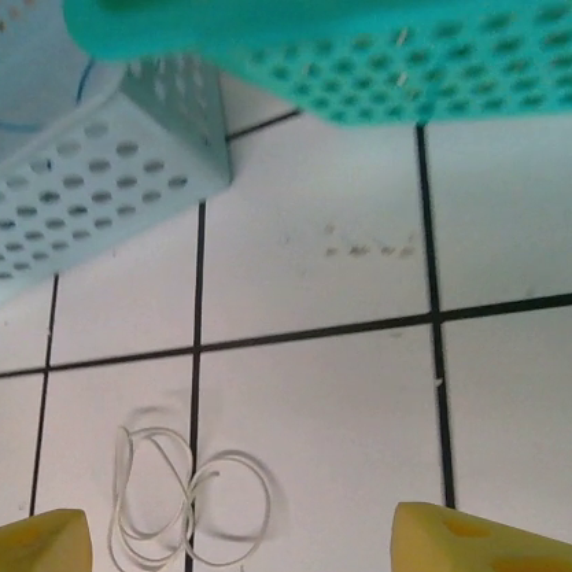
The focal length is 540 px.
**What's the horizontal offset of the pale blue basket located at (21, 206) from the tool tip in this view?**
left 90 mm

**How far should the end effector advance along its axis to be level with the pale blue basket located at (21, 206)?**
161 mm

